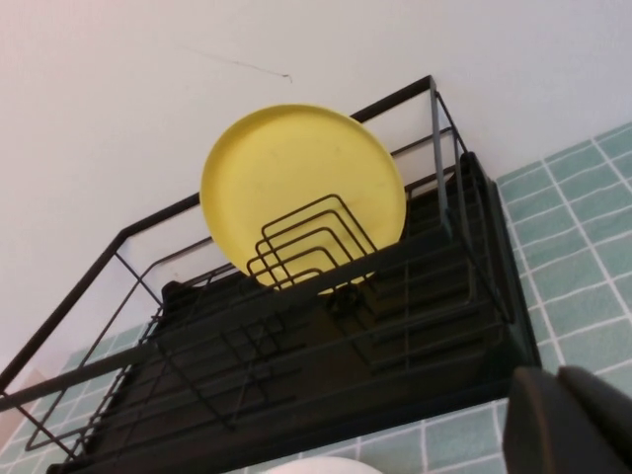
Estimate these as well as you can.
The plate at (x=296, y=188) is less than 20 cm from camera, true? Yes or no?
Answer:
no
